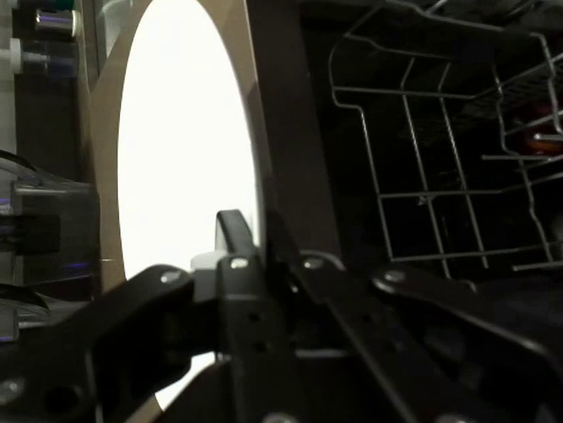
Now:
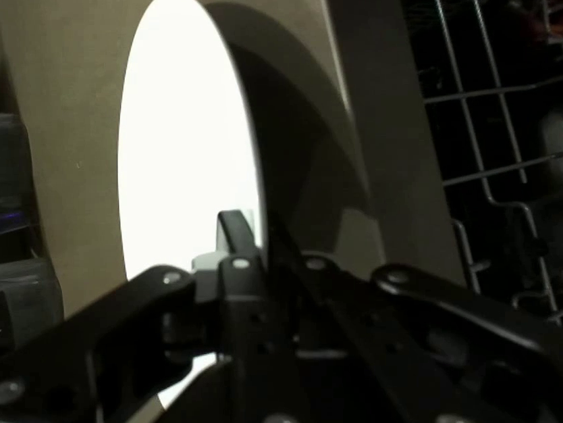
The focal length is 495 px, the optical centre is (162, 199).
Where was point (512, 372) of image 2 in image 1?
on the gripper
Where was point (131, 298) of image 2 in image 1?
on the gripper
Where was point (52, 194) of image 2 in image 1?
[112, 249]
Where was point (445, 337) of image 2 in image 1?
on the gripper
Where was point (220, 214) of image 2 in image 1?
moved
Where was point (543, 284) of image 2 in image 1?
hidden
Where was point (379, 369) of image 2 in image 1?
on the gripper
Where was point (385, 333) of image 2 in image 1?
on the gripper
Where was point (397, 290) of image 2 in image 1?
on the gripper
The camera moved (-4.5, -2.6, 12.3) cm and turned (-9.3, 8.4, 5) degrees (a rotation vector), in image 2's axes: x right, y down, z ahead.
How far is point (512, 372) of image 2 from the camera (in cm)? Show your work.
In image 1: it moves with the camera, so can't triangulate
Estimated depth ≈ 9.9 cm
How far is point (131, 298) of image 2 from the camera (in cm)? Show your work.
In image 1: it moves with the camera, so can't triangulate
Estimated depth ≈ 11.2 cm
